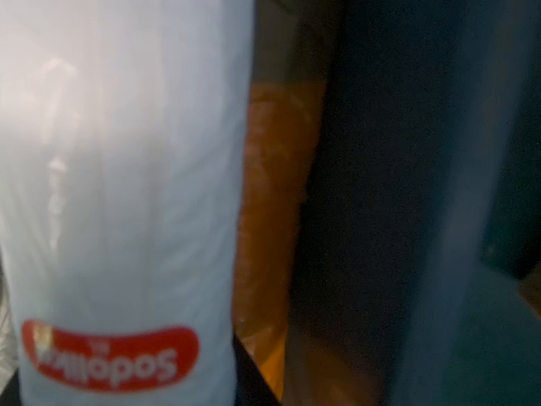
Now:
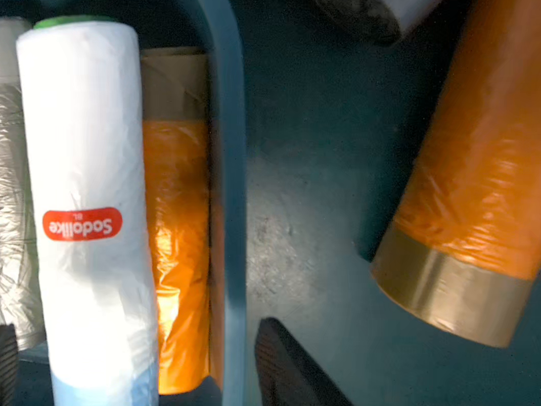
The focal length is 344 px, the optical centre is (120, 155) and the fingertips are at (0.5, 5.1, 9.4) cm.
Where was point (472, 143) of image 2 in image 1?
out of view
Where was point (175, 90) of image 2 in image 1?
[279, 22]
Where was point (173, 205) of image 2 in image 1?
[257, 229]
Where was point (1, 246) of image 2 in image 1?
out of view
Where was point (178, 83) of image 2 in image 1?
[288, 5]
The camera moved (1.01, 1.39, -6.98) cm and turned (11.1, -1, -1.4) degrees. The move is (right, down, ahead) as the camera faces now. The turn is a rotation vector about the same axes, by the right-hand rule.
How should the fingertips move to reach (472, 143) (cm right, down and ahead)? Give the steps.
In image 1: out of view, so can't triangulate
Depth ~ 13.4 cm
Right of the camera = (x - centre x) * depth / focal length = (472 - 120) * 13.4 / 344 = 13.7 cm
Down from the camera = (y - centre y) * depth / focal length = (143 - 155) * 13.4 / 344 = -0.5 cm
From the fingertips = (right, down, depth) - fingertips = (13.7, -0.5, 13.4) - (0.5, 5.1, 9.4) = (13.2, -5.6, 4.0) cm
Would the fingertips close on that exact spot? no
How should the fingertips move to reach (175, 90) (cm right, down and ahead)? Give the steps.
In image 1: (279, 22)
Lens distortion: small
Without the rotation = (279, 22) rotated by (-11.1, 1, 1.4) degrees = (280, 97)
Disparity in x = 280 - 175 = 105 px
Pixels from centre = 280 - 120 = 160 px
Depth = (focal length * move right - pixels from centre * move ahead) / disparity = (344 * 1.01 - 160 * (-6.98)) / 105 = (347.44 - (-1116.8)) / 105 = 1464.24 / 105 = 13.9 cm
Right of the camera ~ 2.2 cm
Down from the camera ~ -2.4 cm
From the fingertips = (right, down, depth) - fingertips = (2.2, -2.4, 13.9) - (0.5, 5.1, 9.4) = (1.7, -7.5, 4.5) cm
Would the fingertips close on that exact spot? no
